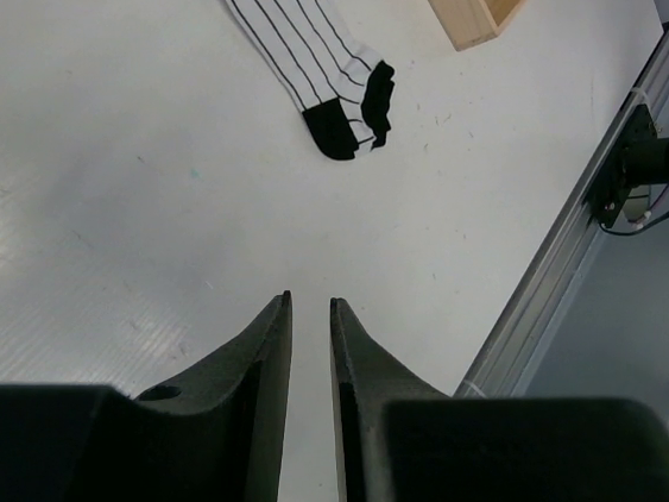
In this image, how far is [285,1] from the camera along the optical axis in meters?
0.355

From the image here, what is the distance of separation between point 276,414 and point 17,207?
0.252 meters

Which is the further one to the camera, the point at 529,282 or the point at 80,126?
the point at 529,282

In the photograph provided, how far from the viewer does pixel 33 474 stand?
0.030m

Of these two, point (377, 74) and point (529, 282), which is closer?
point (377, 74)

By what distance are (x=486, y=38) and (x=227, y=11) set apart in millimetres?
247

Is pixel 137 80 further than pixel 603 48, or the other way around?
pixel 603 48

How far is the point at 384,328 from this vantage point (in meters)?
0.443

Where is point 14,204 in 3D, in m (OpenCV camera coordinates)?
(-0.191, -0.028, 0.273)

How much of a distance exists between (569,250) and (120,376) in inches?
21.66

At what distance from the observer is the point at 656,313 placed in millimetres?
770

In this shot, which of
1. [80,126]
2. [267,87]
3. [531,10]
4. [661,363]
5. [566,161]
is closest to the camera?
[80,126]

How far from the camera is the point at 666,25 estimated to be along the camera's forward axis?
0.754 m

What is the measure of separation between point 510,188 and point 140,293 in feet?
1.359

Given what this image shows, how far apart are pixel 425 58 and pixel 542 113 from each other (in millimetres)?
200

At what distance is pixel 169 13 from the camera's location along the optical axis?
12.44 inches

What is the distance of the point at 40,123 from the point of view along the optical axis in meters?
0.278

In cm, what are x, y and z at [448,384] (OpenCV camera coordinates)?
(12.2, 14.3, 49.8)

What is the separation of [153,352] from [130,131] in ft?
0.500

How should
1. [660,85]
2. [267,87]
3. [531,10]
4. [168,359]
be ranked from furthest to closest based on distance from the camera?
[660,85] > [531,10] > [267,87] > [168,359]

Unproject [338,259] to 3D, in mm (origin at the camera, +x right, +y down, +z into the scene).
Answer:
(3, 8, 408)

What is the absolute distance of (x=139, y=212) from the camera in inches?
12.34

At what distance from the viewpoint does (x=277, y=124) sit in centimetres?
36.7
